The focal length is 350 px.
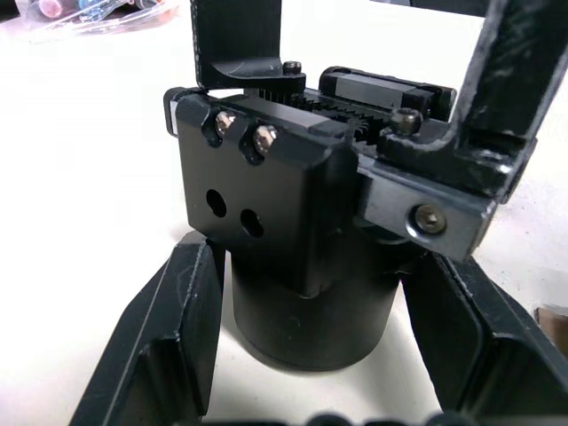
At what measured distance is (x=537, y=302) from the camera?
12.0 cm

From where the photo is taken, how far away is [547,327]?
108 mm

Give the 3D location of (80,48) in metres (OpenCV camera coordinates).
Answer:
(-0.201, -0.160, 0.337)

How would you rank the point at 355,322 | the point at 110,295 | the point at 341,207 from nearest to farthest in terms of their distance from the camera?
1. the point at 341,207
2. the point at 355,322
3. the point at 110,295

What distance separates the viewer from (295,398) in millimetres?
94

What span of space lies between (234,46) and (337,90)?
0.03 meters

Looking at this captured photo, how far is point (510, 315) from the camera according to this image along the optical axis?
0.200 ft

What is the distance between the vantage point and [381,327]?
9.2 cm

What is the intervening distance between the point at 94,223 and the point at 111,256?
23 millimetres

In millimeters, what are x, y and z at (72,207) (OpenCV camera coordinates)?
(-94, -2, 152)

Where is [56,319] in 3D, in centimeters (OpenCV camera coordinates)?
(-7.3, 3.5, 11.0)

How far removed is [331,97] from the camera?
0.09 m

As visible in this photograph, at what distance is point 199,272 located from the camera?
71 mm

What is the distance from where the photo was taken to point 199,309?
6.7cm

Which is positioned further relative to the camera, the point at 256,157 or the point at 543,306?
the point at 543,306

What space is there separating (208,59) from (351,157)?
4.6 cm

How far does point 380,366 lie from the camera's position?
100mm

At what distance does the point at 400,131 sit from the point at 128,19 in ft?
1.30

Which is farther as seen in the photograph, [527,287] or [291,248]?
[527,287]

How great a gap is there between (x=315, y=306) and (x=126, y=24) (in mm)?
398

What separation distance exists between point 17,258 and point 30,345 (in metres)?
0.04

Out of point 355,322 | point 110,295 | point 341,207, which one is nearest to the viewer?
point 341,207

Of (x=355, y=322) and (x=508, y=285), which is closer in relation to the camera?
(x=355, y=322)
